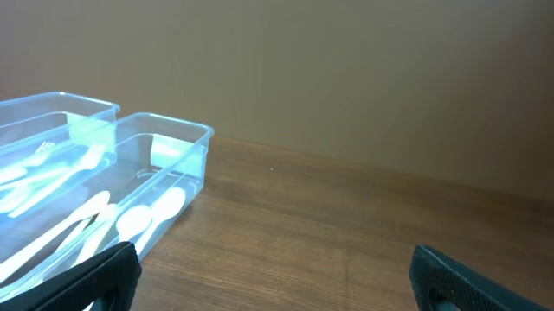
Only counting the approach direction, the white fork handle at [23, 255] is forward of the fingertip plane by 139 mm.
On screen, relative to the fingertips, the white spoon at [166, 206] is higher.
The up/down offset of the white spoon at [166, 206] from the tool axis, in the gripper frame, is 148 mm down.
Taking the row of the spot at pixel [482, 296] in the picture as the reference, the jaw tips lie above it.
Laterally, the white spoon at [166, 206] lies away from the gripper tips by 146 mm to the left.
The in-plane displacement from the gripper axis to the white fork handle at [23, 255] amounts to 252 mm to the left and 137 mm down.
